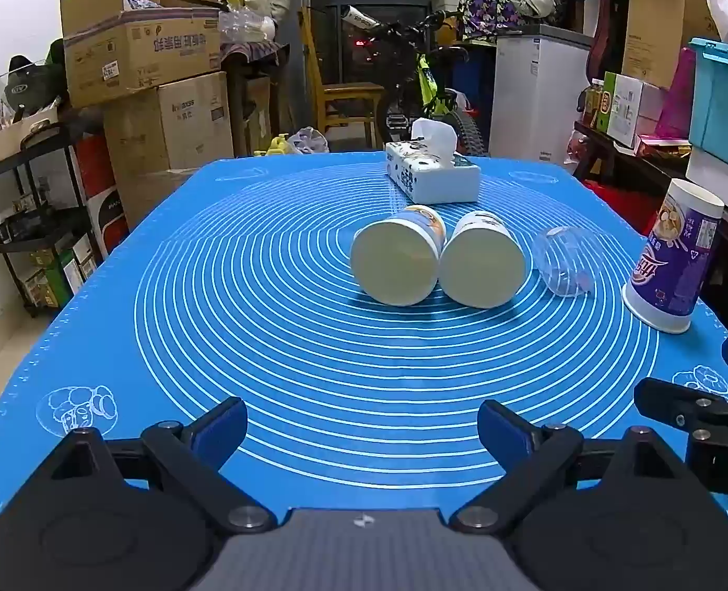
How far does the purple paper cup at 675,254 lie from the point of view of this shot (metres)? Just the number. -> 0.245
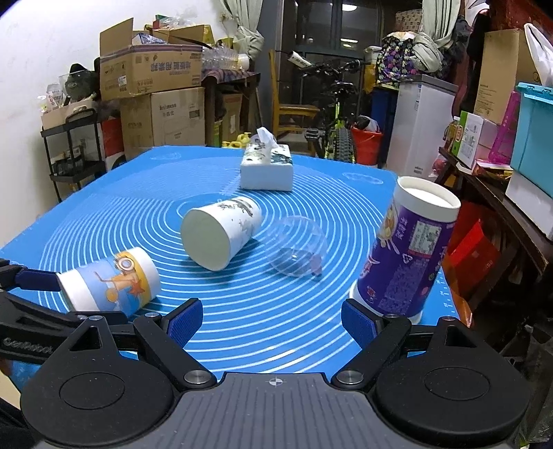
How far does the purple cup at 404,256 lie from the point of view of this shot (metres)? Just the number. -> 0.178
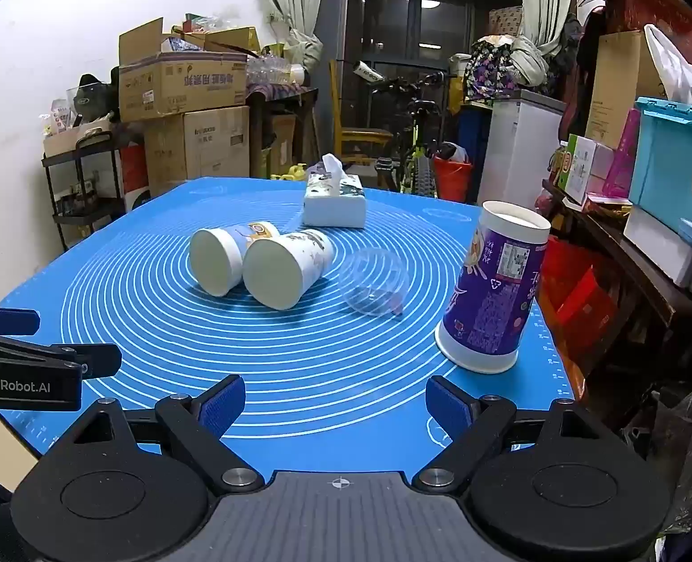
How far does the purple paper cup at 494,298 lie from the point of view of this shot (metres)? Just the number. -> 0.226
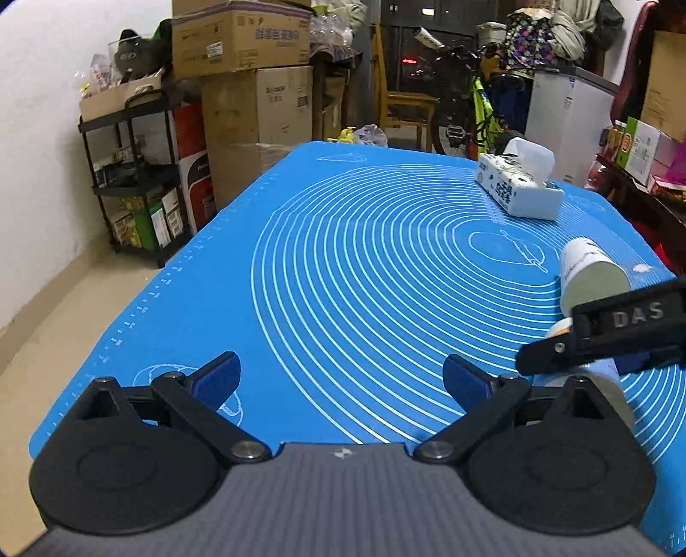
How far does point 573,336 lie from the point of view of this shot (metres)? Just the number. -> 0.103
